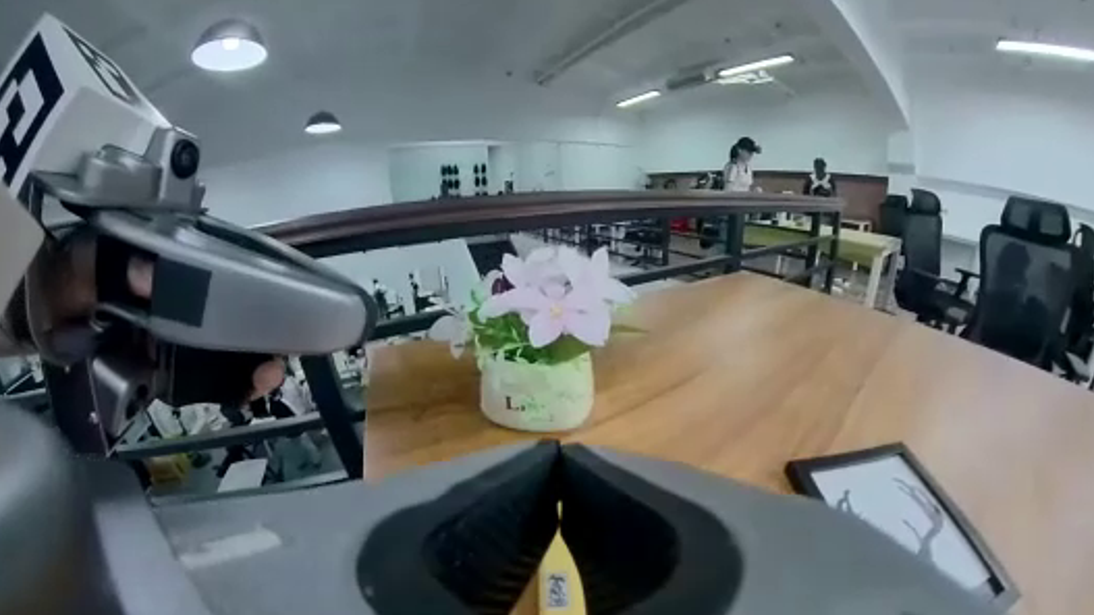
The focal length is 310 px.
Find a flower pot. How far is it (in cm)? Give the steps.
Pixel: (524, 395)
Opposite edges: (482, 392), (592, 392)
Span in pixels = 592 - 482 = 110 px
Physical span ≈ 11.6 cm
Distance = focal length · physical span / span in pixels = 310 · 11.6 / 110 = 32.7 cm
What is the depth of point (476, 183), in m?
5.689
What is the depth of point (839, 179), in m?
3.782
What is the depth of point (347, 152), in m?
4.475
